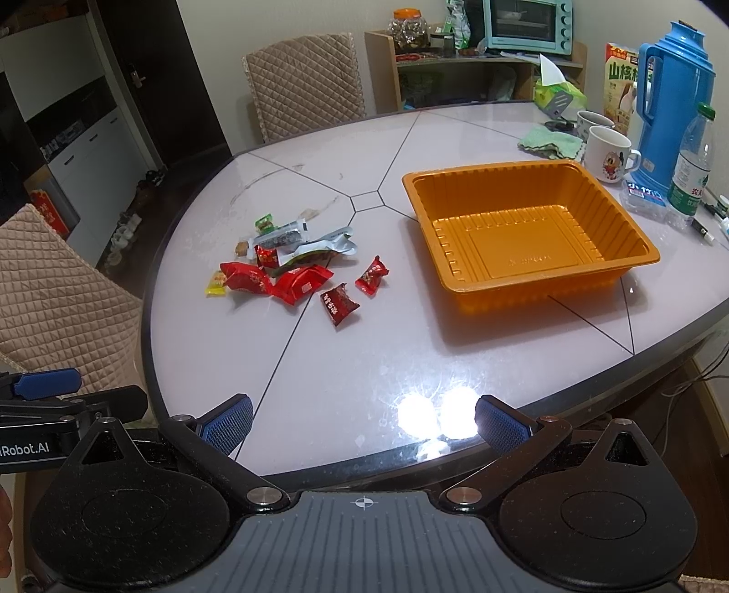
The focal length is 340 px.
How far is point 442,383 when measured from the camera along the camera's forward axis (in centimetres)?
31.3

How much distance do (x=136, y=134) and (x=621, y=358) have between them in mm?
3560

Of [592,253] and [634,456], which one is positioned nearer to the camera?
[634,456]

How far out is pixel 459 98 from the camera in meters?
1.36

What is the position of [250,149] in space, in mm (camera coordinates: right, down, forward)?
(-278, -407, 736)

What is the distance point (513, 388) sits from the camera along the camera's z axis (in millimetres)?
297

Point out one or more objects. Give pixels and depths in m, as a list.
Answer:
- empty orange tray (538, 228): 0.416 m
- red candy (372, 275): 0.385 m

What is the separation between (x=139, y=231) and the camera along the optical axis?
6.850 ft

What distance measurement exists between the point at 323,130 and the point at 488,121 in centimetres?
39.2

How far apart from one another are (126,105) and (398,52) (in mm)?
2613

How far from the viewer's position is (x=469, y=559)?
40 mm

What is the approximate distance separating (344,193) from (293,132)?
0.93 m

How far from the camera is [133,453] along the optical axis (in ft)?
0.20

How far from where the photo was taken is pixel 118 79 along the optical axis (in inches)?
73.45

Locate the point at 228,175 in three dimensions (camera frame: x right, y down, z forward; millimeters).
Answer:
(-299, -309, 666)

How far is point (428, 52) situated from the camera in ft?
3.32

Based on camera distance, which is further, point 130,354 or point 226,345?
point 130,354

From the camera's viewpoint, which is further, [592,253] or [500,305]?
[592,253]
